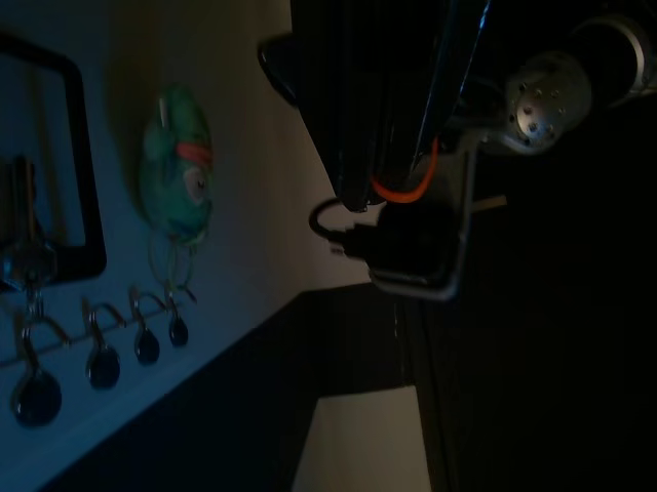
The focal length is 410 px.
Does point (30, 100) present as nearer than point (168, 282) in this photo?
Yes

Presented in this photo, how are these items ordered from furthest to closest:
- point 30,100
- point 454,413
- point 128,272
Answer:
1. point 454,413
2. point 128,272
3. point 30,100

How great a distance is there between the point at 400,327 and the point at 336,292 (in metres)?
0.145

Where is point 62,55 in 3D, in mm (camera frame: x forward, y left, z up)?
(188, 123, 93)

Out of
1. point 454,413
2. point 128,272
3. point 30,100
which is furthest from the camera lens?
point 454,413

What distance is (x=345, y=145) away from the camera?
7.7cm

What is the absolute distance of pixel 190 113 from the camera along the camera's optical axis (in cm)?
26.1

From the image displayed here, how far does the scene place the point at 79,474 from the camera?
0.603 ft

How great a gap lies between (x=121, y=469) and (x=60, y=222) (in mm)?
130

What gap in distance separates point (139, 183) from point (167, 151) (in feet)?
0.109

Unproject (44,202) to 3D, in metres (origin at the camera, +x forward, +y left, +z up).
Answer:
(0.176, 0.123, 0.023)

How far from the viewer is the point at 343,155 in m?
0.080

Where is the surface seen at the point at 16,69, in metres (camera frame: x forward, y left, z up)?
(0.169, 0.129, 0.078)

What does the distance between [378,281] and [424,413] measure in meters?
0.684

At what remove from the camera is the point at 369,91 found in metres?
0.065

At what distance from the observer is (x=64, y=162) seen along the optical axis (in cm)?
18.7

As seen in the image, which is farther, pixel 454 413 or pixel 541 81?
pixel 454 413

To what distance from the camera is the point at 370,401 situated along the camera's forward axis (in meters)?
0.808

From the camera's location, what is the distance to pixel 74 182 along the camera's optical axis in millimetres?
191

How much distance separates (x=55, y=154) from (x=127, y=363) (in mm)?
116

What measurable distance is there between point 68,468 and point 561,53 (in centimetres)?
38.6

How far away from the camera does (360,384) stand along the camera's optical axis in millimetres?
808

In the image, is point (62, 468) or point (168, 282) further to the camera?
point (168, 282)
